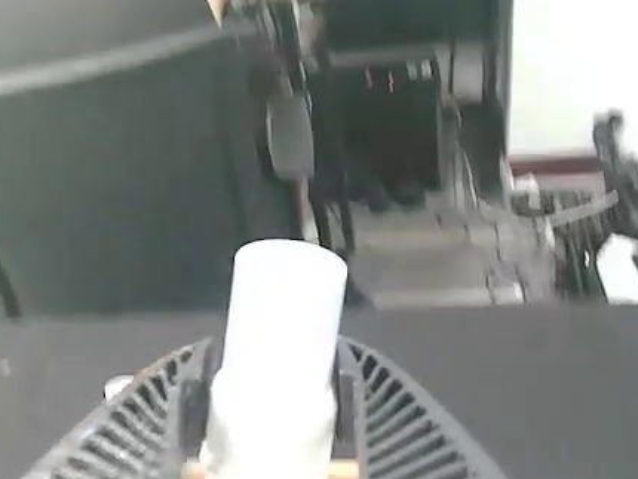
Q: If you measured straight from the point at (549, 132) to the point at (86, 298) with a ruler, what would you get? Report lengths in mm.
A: Best guess: 1218 mm.
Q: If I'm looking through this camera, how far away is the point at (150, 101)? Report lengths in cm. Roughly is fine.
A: It's about 72 cm away.
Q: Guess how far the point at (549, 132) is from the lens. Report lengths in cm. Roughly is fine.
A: It's roughly 166 cm from the lens.
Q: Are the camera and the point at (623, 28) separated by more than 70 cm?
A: Yes.
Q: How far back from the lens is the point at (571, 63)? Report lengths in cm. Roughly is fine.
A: It's roughly 153 cm from the lens.
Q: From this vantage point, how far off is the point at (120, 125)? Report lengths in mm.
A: 728 mm or so.
